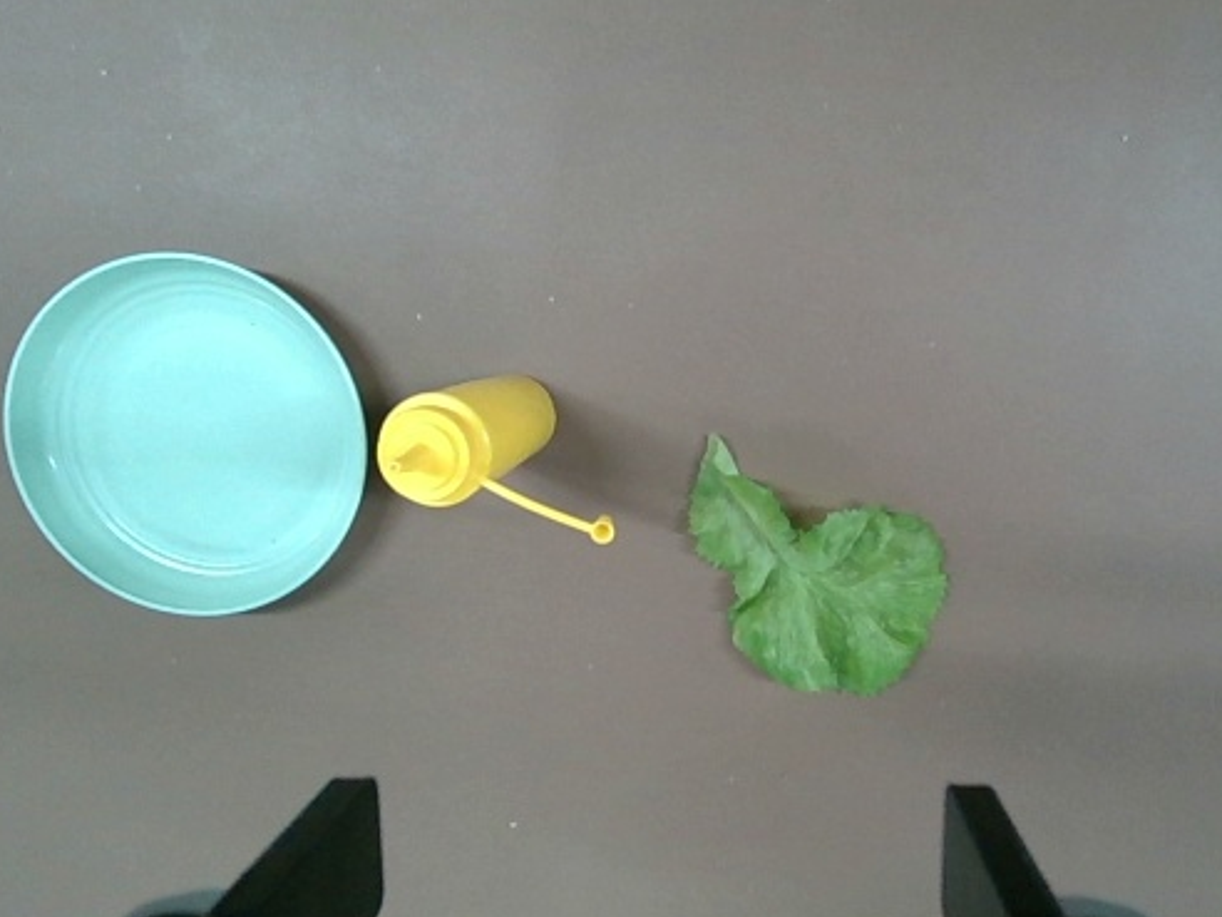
If a robot correctly reported which side of the yellow squeeze bottle at (460, 438) the green lettuce leaf at (840, 595) is on, what did it report, left or right?
right
From the camera's view, which of right or left makes the statement 'the yellow squeeze bottle at (460, 438) lies to the ___ of the green lettuce leaf at (840, 595)' true?
left
Rejecting the object shown higher in the frame, which of the green lettuce leaf at (840, 595) or the yellow squeeze bottle at (460, 438) would be chosen?
the green lettuce leaf
